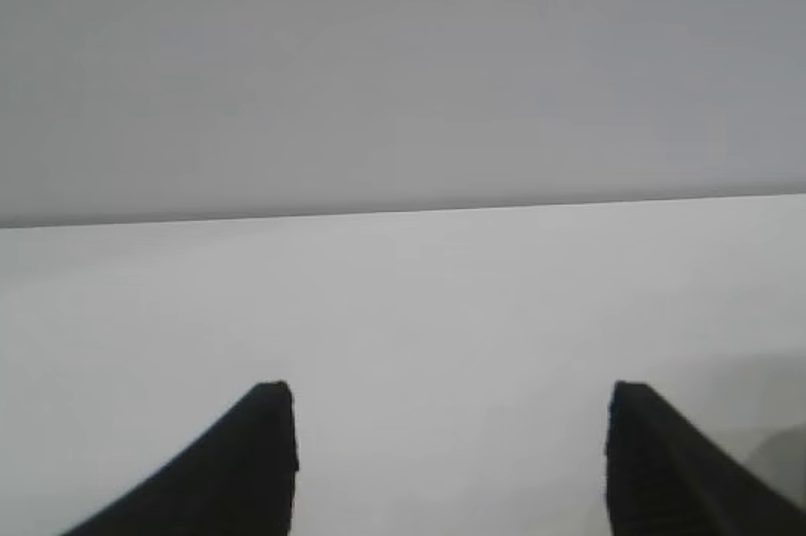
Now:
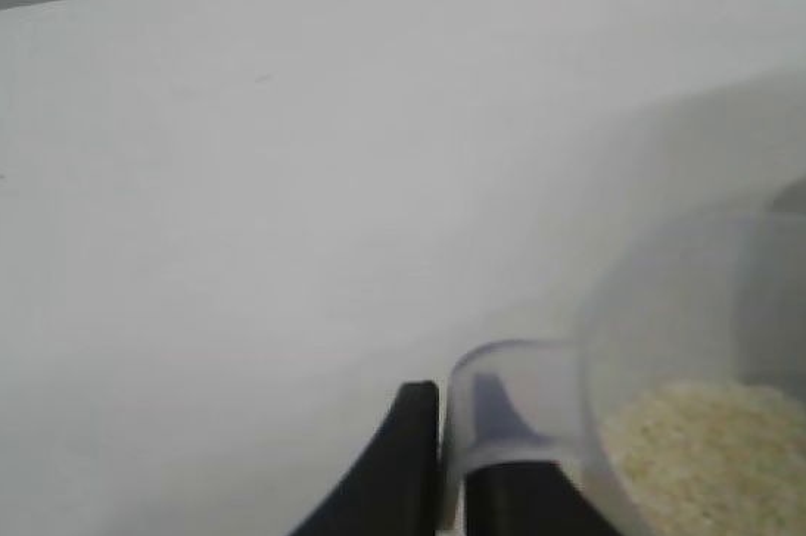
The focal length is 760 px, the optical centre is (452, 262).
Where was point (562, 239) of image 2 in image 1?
hidden
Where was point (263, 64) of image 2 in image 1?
[471, 278]
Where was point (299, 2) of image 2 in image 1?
[497, 236]
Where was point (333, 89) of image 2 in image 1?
[511, 303]
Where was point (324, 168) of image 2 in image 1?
[500, 356]
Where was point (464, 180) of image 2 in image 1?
[581, 379]
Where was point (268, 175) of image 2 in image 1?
[468, 355]
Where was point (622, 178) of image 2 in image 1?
[679, 396]
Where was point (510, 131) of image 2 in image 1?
[615, 351]
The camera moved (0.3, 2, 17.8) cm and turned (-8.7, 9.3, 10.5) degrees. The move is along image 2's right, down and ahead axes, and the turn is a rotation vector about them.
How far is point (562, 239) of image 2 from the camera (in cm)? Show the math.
Same point in image 1: hidden, so can't triangulate
Depth by eye ≈ 23.4 cm
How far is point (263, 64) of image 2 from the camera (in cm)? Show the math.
Same point in image 1: (471, 278)
Lens distortion: small
With the camera's turn undone = (471, 278) rotated by (8.7, -9.3, -10.5) degrees = (339, 170)
Parallax in y = 170 - 64 = 106 px
Pixels from centre = 170 - 262 = -92 px
Depth = (focal length × move down - pixels from centre × move ahead) / parallax = (760 × 2 - (-92) × 17.8) / 106 = (1520 - (-1637.6)) / 106 = 3157.6 / 106 = 29.8 cm
